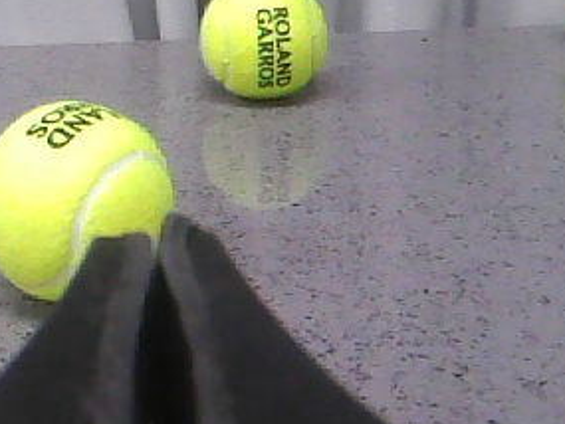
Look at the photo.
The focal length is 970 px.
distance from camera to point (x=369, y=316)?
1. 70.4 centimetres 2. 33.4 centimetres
2.

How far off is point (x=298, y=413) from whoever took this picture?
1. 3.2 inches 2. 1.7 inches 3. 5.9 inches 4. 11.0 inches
1.

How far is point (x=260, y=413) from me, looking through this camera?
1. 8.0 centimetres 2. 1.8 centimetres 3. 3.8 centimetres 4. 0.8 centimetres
1.

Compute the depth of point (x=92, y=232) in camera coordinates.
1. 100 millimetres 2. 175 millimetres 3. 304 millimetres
3.

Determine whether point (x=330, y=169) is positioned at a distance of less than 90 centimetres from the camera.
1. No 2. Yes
2.

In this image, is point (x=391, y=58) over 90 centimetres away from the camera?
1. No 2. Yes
1.

